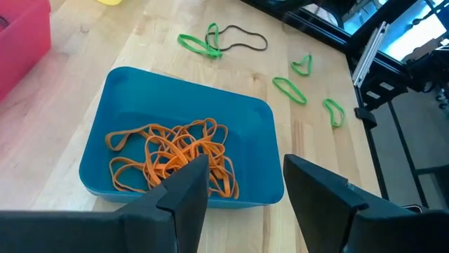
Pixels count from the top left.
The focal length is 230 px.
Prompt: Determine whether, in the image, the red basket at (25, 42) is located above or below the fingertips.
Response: above

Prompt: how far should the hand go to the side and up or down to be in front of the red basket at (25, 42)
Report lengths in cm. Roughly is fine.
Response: 21 cm left / 6 cm up

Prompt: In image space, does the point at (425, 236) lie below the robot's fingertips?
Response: yes

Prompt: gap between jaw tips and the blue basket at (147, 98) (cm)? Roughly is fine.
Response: 19 cm

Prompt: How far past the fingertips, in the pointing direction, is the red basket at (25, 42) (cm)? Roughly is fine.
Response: 14 cm

